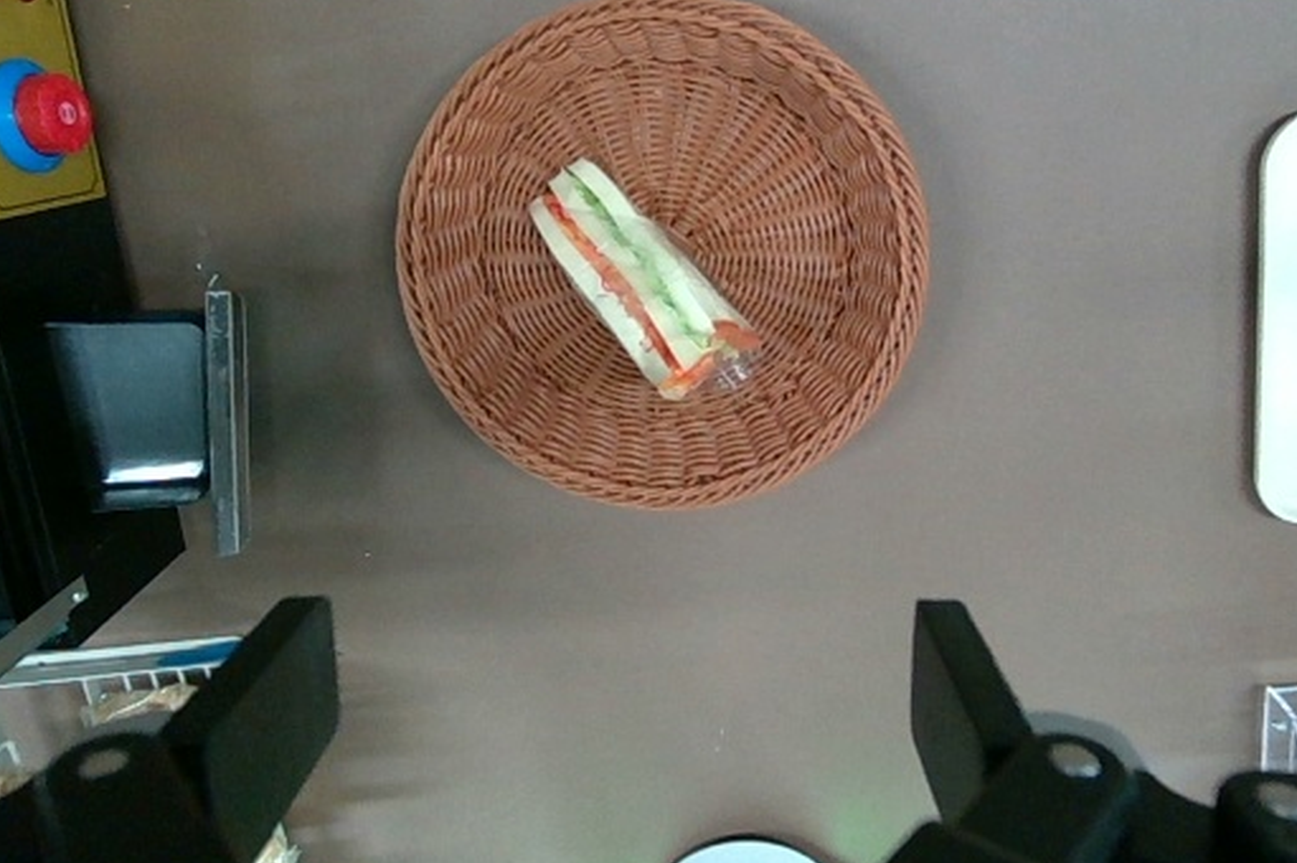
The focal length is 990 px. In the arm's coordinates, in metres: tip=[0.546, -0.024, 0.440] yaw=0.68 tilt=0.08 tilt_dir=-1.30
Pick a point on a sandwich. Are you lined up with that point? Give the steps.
Sandwich: at (645, 277)
Spot straight below the gripper: (703, 215)
Error right in the picture: about -0.027 m
Error up in the picture: about -0.021 m
Picture right, in the arm's axes = (cos(yaw), sin(yaw)) = (cos(0.68), sin(0.68)) = (0.778, 0.629)
Picture up, in the arm's axes = (-sin(yaw), cos(yaw)) = (-0.629, 0.778)
Move = error right * picture right + error up * picture up = -0.027 * (0.778, 0.629) + (-0.021) * (-0.629, 0.778) = (-0.008, -0.033) m
Target = tip + move = (0.546, -0.024) + (-0.008, -0.033) = (0.538, -0.057) m
Distance to move = sqrt((-0.008)^2 + (-0.033)^2) = 0.034 m
Lined up (within 0.02 m)? 0.034 >= 0.02, so no
